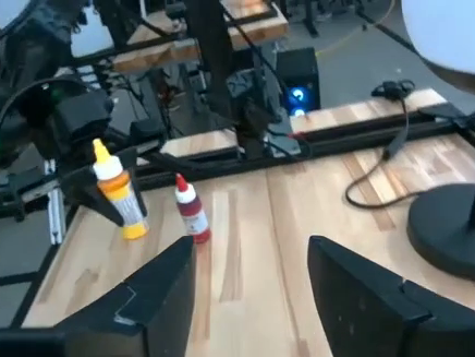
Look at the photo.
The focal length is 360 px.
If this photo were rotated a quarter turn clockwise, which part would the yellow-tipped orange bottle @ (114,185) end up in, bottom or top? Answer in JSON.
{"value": "top"}
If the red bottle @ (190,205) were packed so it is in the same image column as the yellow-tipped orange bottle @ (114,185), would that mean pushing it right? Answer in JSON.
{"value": "no"}
